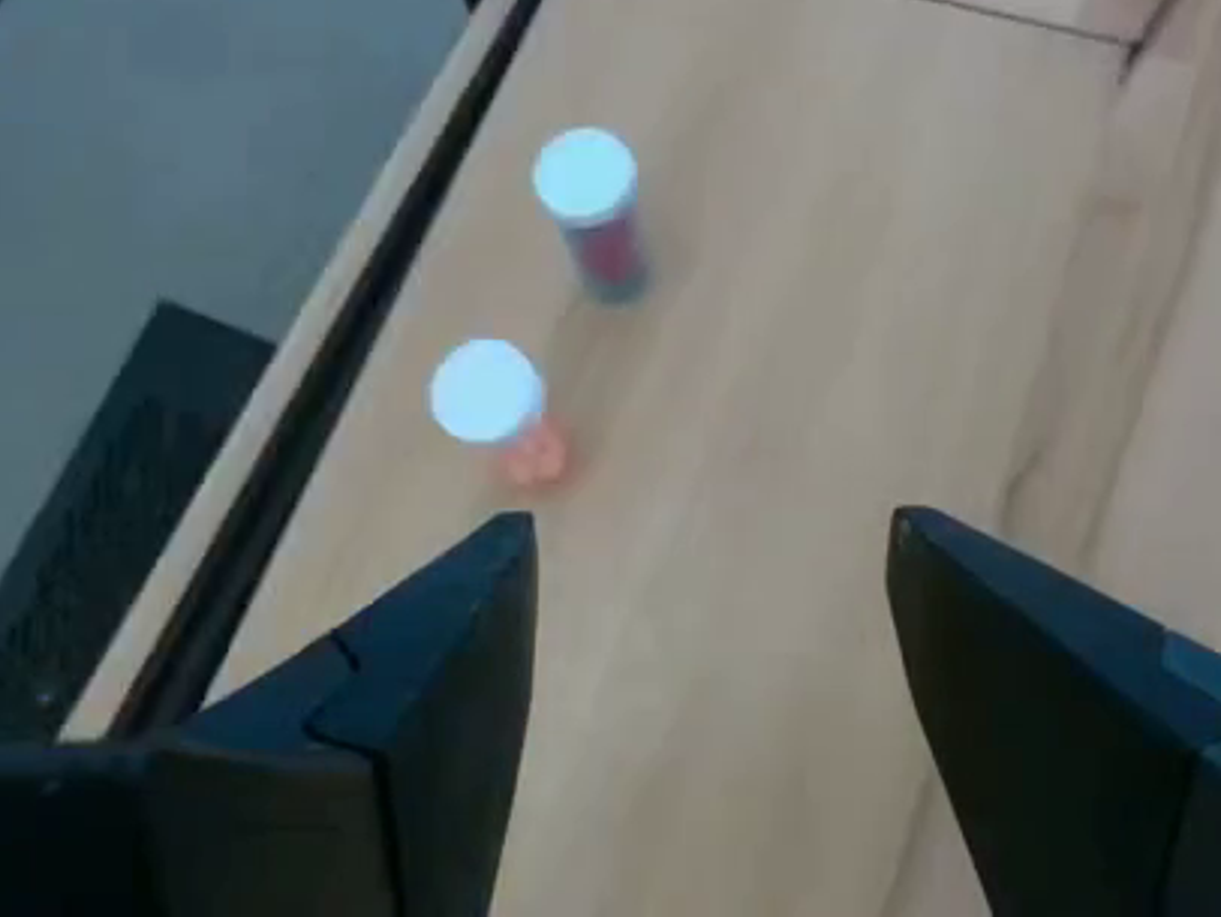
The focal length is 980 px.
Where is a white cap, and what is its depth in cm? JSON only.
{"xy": [584, 169], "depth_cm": 25.7}
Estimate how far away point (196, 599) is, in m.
0.326
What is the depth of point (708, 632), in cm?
27.4
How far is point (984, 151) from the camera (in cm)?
31.0
